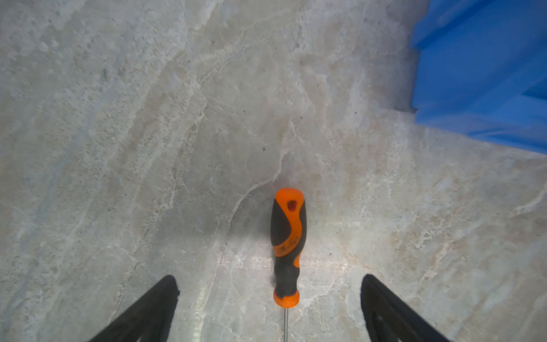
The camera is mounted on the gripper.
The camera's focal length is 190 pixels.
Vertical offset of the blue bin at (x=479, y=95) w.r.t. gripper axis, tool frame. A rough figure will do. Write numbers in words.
eight centimetres up

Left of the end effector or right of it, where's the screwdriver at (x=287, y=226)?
right

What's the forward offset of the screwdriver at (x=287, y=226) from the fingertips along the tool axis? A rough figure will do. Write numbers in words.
four centimetres

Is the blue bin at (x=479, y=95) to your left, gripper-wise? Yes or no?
no

